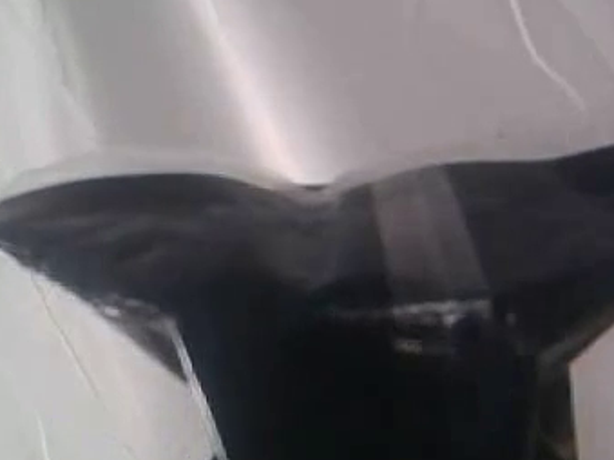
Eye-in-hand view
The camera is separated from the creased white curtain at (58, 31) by 20.4 in.
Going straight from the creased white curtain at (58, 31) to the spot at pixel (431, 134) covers 8.8 in.
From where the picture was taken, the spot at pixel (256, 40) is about 18.9 in away.
